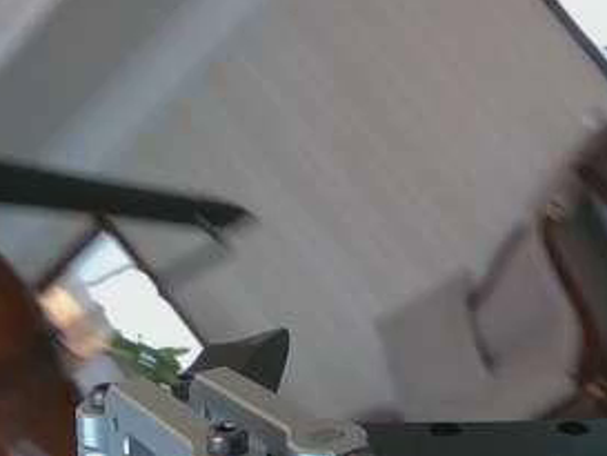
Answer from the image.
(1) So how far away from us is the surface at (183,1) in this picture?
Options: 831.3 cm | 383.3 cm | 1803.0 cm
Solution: 383.3 cm
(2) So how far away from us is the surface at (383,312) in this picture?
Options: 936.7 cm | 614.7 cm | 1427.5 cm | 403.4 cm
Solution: 403.4 cm
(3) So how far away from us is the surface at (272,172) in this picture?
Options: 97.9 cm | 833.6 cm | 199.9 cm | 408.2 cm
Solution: 408.2 cm
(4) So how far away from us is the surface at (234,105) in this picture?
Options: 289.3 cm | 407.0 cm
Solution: 407.0 cm
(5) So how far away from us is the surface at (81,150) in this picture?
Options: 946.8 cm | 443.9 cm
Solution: 443.9 cm
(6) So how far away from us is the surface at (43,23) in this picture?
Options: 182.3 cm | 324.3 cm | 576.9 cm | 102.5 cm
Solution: 324.3 cm
